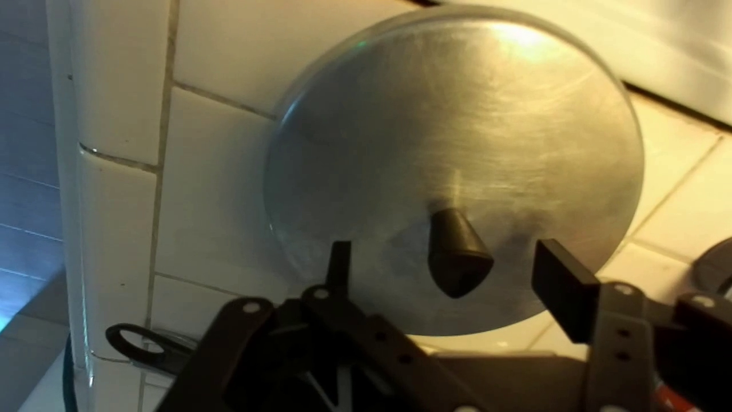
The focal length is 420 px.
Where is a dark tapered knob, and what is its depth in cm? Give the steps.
Position in the image: (458, 251)
Edges: (428, 268), (477, 235)
Size in the image = √((477 - 428)² + (268 - 235)²) = 59 px
Real size ≈ 2.0 cm
Distance = focal length × real size / size in the image = 420 × 2.0 / 59 = 14.2 cm
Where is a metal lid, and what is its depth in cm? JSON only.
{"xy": [458, 126], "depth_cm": 14.6}
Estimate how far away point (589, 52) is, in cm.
13.9
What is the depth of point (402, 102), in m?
0.142
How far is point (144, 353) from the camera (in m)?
0.208
